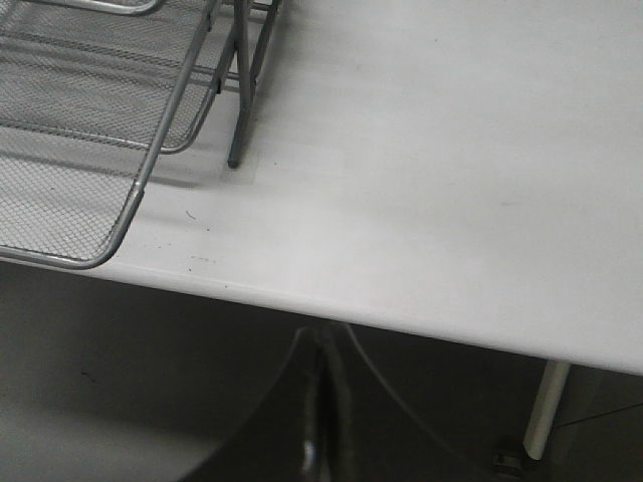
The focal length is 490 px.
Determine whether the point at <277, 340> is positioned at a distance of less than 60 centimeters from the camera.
no
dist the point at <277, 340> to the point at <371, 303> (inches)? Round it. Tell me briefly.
Measured point to point, the point at <277, 340> and the point at <371, 303> are 28 inches apart.
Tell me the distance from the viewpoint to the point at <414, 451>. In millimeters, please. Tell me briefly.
From the lens, the point at <414, 451> is about 66 millimeters away.
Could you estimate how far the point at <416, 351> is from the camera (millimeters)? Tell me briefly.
Looking through the camera, the point at <416, 351> is about 972 millimeters away.
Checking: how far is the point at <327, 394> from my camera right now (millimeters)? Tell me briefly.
From where the picture was taken, the point at <327, 394> is about 92 millimeters away.
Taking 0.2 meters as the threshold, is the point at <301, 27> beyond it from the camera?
yes
